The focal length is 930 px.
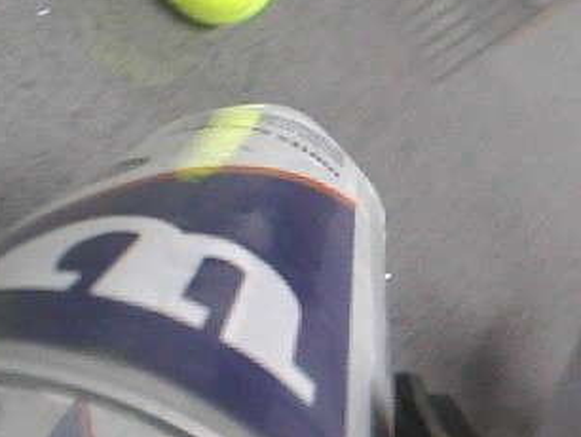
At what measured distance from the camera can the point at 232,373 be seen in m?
0.10

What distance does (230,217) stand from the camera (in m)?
0.13

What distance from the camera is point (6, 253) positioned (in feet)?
0.38

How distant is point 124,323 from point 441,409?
0.04 meters

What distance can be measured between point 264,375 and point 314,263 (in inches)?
1.38

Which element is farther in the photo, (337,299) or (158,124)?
(158,124)

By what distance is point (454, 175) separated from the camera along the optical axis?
61.5cm

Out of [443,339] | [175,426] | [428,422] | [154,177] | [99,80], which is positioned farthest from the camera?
[443,339]

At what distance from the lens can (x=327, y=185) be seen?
0.17 metres

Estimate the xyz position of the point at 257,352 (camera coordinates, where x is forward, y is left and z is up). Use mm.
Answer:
(101, 4, -15)

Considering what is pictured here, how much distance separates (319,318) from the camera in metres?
0.12

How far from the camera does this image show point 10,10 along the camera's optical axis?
1.341 feet

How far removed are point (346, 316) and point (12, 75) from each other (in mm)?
302

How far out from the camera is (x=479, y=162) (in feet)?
2.13

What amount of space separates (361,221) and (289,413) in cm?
7.6

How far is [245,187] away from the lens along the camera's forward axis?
5.73 inches

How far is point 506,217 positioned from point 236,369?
56.7 centimetres

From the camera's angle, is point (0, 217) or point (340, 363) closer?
point (340, 363)

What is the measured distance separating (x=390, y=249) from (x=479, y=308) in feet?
0.27

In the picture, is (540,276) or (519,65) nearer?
(540,276)

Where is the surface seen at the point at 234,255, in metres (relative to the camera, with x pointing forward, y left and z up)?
(0.120, 0.007, -0.005)

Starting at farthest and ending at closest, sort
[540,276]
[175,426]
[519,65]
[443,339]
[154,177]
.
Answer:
[519,65] > [540,276] > [443,339] > [154,177] > [175,426]

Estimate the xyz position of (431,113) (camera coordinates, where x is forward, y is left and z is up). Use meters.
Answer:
(0.630, -0.096, 0.072)
